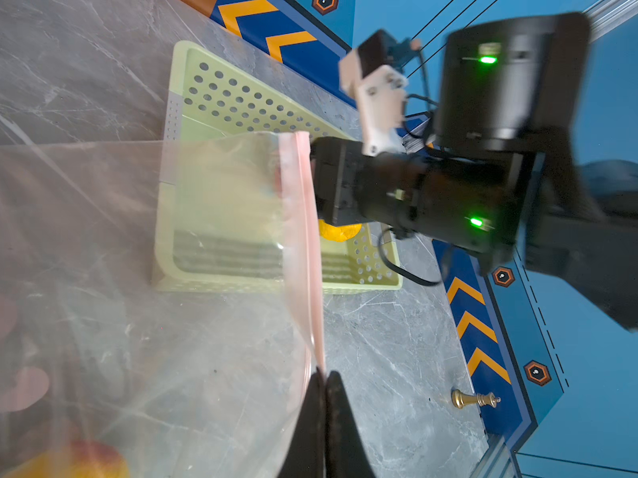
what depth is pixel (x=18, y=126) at about 9 inches
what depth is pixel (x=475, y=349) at about 26 inches
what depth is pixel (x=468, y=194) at about 6 inches
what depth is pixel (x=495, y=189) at about 6 inches
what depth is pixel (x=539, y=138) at about 5 inches
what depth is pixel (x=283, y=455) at about 11 inches
